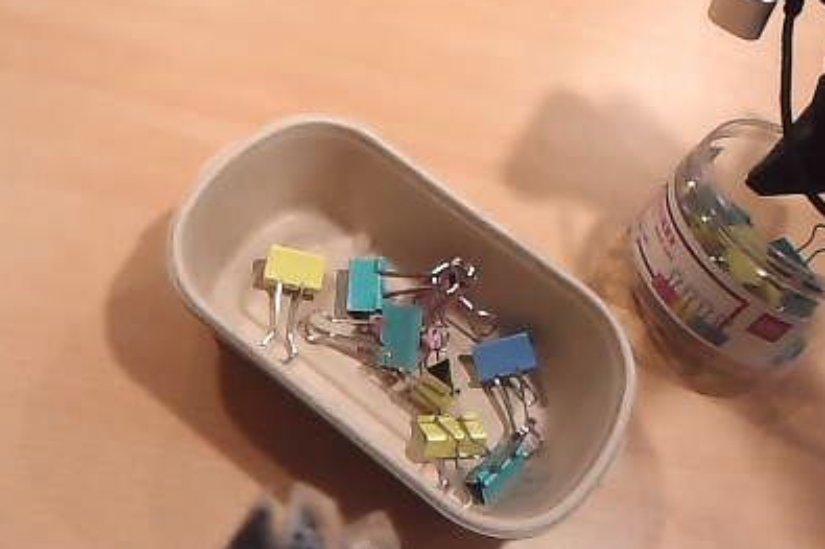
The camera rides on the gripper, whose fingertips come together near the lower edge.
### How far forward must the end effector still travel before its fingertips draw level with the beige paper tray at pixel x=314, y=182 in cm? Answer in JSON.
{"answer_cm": 29.8}

